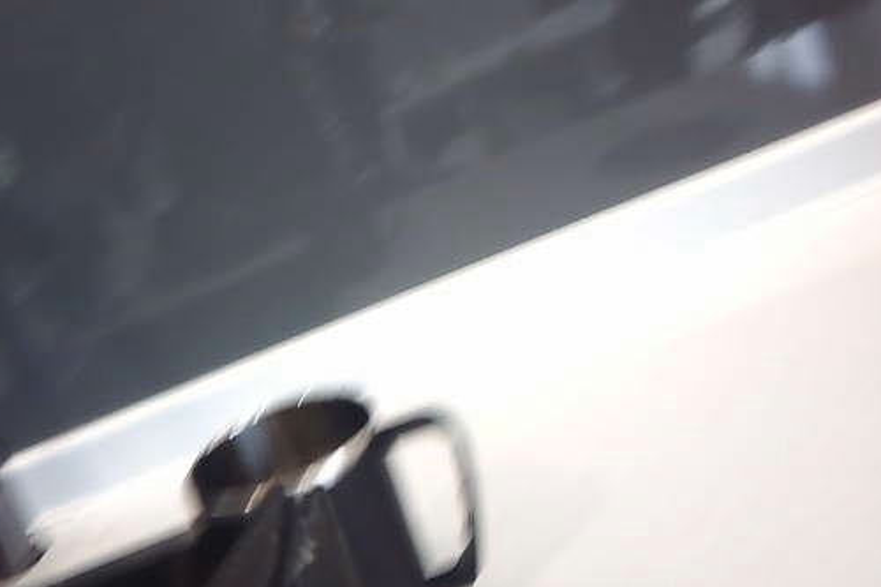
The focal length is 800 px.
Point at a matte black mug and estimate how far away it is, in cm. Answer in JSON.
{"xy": [305, 448], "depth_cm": 37.6}
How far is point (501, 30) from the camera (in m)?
0.621
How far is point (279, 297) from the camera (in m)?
0.649
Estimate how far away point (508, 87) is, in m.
0.630
